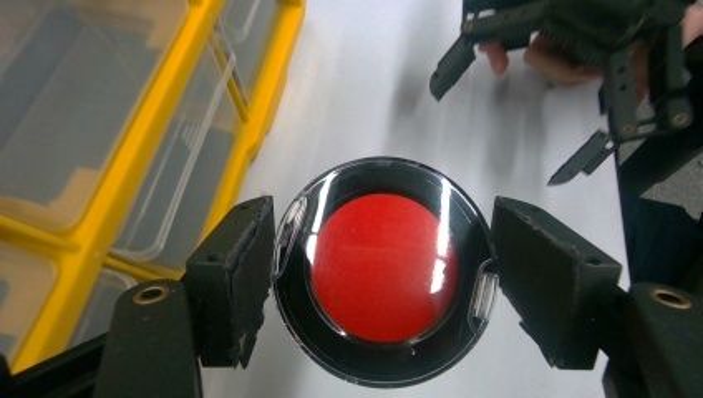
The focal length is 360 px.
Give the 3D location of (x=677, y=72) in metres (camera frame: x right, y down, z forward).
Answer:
(0.169, -0.065, 0.184)

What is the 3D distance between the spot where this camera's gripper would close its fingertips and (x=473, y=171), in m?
0.184

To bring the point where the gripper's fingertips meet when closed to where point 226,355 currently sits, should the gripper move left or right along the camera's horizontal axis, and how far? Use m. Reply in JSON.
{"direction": "left", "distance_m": 0.034}

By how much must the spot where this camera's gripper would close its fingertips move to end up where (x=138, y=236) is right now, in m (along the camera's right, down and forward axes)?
(-0.095, 0.009, 0.030)

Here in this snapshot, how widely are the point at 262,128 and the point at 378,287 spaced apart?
204 mm

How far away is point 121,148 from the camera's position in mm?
138

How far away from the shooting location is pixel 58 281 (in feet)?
0.387

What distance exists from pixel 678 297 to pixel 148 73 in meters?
0.180

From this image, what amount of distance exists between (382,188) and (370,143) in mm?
198

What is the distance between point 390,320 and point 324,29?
0.305 m

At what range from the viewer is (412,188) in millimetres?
88

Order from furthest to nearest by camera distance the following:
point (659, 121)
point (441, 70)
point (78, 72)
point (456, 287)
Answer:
1. point (441, 70)
2. point (659, 121)
3. point (78, 72)
4. point (456, 287)

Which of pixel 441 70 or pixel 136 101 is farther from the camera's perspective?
pixel 441 70

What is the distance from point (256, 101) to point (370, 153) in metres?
0.093

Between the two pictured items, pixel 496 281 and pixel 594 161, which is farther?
pixel 594 161

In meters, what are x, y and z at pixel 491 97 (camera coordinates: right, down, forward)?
(0.120, -0.086, 0.302)

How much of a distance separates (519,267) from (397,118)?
224 mm

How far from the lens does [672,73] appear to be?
185 mm

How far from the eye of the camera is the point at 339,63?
12.23 inches

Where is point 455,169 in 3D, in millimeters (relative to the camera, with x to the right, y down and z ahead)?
(80, -22, 274)

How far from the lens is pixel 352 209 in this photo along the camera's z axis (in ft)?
0.286

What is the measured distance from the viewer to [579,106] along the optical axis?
300 mm

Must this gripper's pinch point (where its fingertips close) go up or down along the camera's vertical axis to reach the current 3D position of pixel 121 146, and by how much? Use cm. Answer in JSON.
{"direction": "up", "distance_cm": 2.7}

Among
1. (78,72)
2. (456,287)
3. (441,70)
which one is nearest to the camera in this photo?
(456,287)

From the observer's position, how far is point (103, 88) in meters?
0.136

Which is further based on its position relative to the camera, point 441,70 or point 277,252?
point 441,70

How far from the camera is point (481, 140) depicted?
0.936ft
